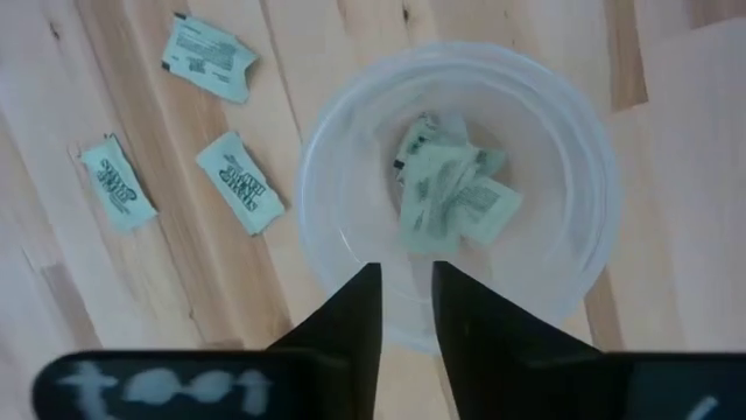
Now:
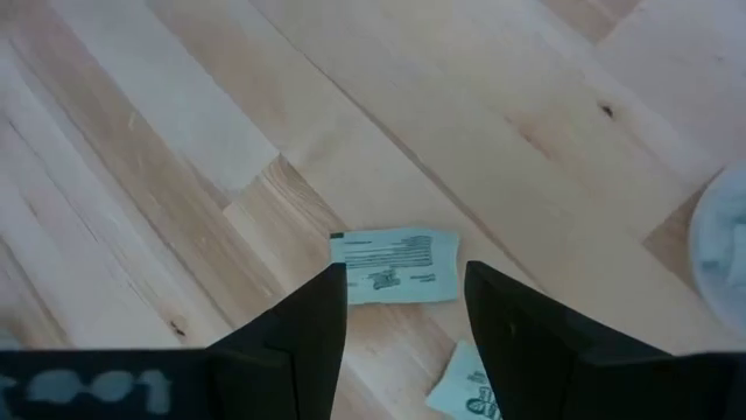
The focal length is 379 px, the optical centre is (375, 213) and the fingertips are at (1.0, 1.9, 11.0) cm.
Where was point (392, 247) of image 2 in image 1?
[210, 44]
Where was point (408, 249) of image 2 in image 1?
[219, 50]
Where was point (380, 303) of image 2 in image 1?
[191, 81]
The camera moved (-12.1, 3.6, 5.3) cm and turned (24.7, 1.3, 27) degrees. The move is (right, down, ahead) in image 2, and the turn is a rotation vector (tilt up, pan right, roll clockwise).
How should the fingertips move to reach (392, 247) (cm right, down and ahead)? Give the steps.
Match in image 1: (210, 44)
Lens distortion: small
Without the rotation = (210, 44) rotated by (-24.7, -1.3, -27) degrees = (188, 300)
Disparity in x = 188 - 392 = -204 px
Pixels from centre = 188 - 375 = -187 px
Depth = (focal length * move right - pixels from centre * move ahead) / disparity = (379 * (-12.1) - (-187) * 5.3) / (-204) = (-4585.9 - (-991.1)) / (-204) = -3594.8 / (-204) = 17.6 cm
Right of the camera = (x - centre x) * depth / focal length = (392 - 375) * 17.6 / 379 = 0.8 cm
Down from the camera = (y - centre y) * depth / focal length = (247 - 213) * 17.6 / 379 = 1.6 cm
Offset = (right, down, depth) - fingertips = (0.8, 1.6, 17.6) - (1.0, 1.9, 11.0) = (-0.2, -0.3, 6.6) cm
Between the fingers? no
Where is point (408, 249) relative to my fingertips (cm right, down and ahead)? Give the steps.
Match in image 1: (219, 50)
Lens distortion: small
Without the rotation = (219, 50) rotated by (-24.7, -1.3, -27) degrees = (198, 302)
Disparity in x = 198 - 408 = -210 px
Pixels from centre = 198 - 375 = -177 px
Depth = (focal length * move right - pixels from centre * move ahead) / disparity = (379 * (-12.1) - (-177) * 5.3) / (-210) = (-4585.9 - (-938.1)) / (-210) = -3647.8 / (-210) = 17.4 cm
Right of the camera = (x - centre x) * depth / focal length = (408 - 375) * 17.4 / 379 = 1.5 cm
Down from the camera = (y - centre y) * depth / focal length = (249 - 213) * 17.4 / 379 = 1.7 cm
Offset = (right, down, depth) - fingertips = (1.5, 1.7, 17.4) - (1.0, 1.9, 11.0) = (0.5, -0.2, 6.4) cm
Between the fingers? no
